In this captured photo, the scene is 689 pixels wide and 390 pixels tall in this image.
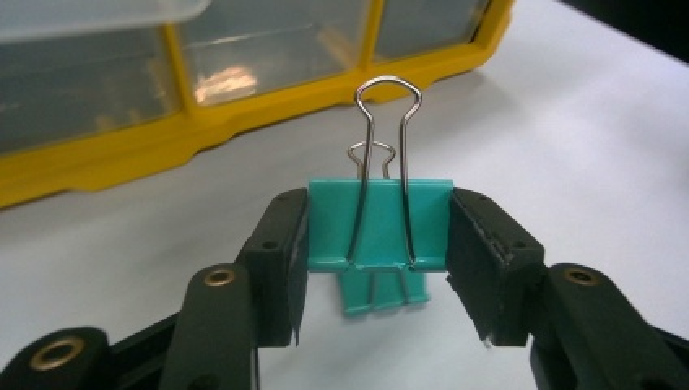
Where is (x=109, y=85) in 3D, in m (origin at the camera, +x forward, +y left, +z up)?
(0.164, 0.110, 0.051)

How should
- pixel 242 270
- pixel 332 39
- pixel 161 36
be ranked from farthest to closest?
pixel 332 39
pixel 161 36
pixel 242 270

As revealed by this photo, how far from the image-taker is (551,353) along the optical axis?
6.6 centimetres

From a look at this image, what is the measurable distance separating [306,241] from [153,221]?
116mm

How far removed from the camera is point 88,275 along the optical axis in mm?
153

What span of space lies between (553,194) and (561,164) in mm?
35

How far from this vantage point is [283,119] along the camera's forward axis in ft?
0.780

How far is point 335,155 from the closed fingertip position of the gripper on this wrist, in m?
0.117

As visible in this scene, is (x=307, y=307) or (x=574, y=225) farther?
(x=574, y=225)

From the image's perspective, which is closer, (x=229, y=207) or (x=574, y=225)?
(x=229, y=207)

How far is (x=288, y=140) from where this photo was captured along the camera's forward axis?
0.226 meters

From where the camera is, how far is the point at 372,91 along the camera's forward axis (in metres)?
0.252

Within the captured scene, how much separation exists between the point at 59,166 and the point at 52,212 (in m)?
0.024

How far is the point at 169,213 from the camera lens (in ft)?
0.587

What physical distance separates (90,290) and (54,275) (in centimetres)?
1.8

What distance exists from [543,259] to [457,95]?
0.805 feet

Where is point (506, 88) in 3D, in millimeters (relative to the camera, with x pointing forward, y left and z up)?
(309, -144, 94)

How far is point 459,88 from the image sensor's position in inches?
11.70

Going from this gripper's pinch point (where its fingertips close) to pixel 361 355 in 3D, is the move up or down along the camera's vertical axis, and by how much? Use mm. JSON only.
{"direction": "down", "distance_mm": 62}

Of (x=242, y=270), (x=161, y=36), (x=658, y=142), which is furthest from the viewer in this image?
(x=658, y=142)

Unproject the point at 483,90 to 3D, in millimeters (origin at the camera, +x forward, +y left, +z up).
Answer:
(302, -121, 90)

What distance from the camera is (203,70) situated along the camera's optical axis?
18.3 cm

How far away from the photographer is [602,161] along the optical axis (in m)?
0.264

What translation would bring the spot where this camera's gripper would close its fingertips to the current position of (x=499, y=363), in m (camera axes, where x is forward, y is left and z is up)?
(0.045, -0.060, -0.069)

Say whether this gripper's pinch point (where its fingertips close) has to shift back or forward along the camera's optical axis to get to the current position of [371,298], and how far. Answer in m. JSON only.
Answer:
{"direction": "forward", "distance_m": 0.051}

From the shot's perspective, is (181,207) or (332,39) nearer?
(181,207)
